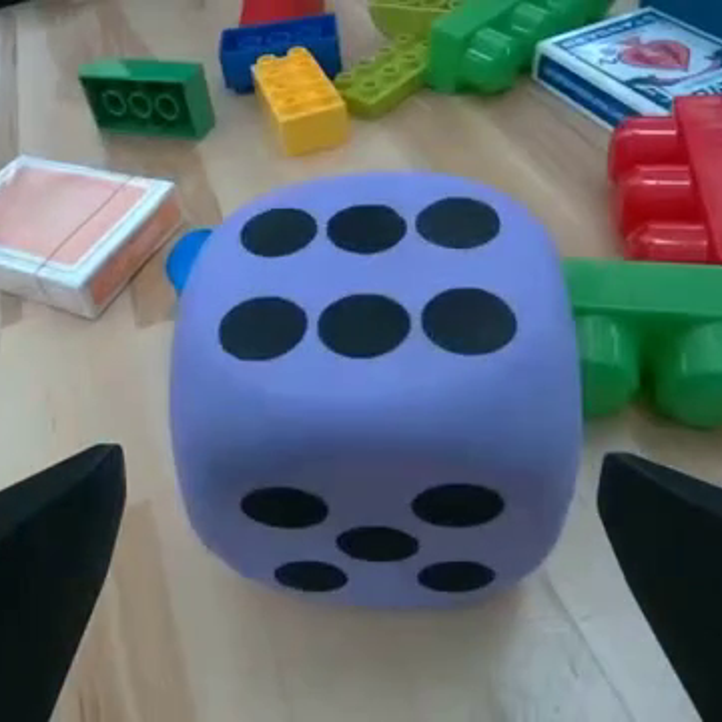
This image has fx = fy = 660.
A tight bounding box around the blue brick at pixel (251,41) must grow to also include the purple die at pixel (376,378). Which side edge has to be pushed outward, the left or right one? right
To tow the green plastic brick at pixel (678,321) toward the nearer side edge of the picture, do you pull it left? no
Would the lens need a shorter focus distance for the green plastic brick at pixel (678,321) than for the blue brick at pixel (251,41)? yes
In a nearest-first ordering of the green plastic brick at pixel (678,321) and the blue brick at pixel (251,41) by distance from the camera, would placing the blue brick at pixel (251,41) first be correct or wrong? wrong
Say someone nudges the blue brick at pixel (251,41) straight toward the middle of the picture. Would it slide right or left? right
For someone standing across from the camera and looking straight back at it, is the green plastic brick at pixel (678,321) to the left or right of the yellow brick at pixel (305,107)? left
